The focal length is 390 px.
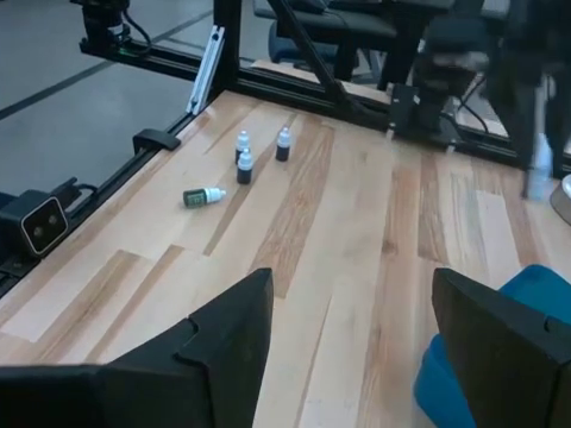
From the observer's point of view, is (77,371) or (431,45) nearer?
(77,371)

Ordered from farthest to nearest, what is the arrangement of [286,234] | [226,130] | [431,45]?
[226,130]
[286,234]
[431,45]

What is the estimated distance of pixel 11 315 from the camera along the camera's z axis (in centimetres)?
34.0

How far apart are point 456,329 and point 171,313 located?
311mm

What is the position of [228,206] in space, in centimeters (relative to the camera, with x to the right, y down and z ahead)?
(-6.7, -0.9, 47.7)

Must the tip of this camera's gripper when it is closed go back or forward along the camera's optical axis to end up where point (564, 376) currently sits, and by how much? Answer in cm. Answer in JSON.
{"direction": "back", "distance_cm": 5.4}

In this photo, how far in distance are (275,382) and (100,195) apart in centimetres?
29.7

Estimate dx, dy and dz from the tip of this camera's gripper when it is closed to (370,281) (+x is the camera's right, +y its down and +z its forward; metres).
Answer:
(0.073, 0.054, 0.305)

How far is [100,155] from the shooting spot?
187.4 centimetres

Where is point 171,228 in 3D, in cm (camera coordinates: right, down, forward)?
(-12.4, 1.6, 43.6)

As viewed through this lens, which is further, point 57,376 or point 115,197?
point 115,197

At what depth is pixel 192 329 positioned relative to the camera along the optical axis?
0.072 m

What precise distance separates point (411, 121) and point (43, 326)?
580mm

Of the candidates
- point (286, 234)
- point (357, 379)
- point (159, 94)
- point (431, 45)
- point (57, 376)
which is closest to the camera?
point (57, 376)

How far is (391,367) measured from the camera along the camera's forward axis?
0.339m

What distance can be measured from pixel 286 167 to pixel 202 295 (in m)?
0.243

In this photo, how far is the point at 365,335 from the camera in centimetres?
36.1

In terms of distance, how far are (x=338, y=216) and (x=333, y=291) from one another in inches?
4.69

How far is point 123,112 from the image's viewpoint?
86.58 inches

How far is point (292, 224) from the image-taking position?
466mm

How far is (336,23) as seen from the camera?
0.949 metres

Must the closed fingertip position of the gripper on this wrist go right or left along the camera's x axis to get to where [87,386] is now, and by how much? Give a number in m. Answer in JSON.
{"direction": "left", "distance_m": 0.038}

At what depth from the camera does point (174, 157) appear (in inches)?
21.14

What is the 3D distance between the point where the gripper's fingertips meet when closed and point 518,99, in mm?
241

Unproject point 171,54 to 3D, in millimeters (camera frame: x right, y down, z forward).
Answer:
(-214, -304, 753)

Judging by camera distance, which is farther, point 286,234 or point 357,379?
point 286,234

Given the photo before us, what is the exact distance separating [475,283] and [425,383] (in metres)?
0.252
